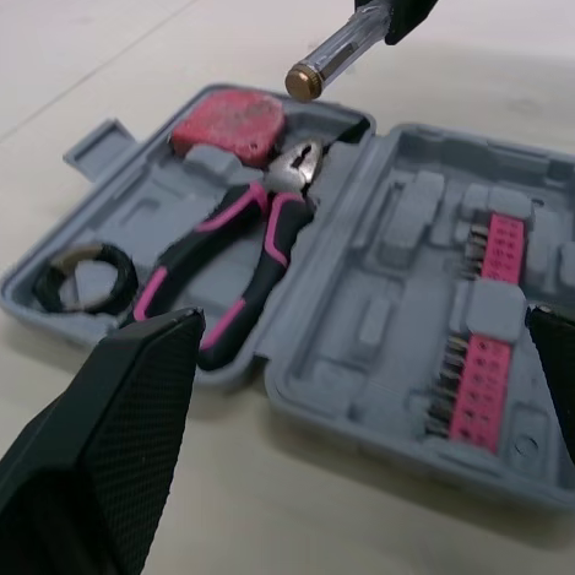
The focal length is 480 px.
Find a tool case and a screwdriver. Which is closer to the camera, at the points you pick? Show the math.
Tool case: at (375, 292), depth ≈ 21.3 cm
Screwdriver: at (364, 28), depth ≈ 17.9 cm
Comparison: 17.9 < 21.3
Answer: screwdriver
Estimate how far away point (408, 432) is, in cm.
17.2
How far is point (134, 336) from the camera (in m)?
0.075
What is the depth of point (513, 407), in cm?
17.5
